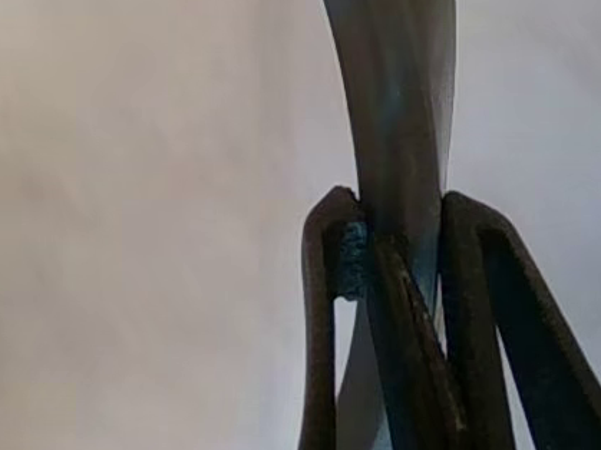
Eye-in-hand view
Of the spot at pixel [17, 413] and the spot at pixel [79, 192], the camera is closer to the spot at pixel [79, 192].
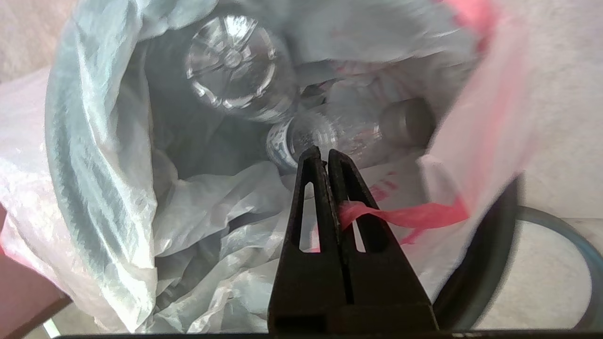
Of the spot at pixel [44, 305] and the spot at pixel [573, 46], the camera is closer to the spot at pixel [573, 46].
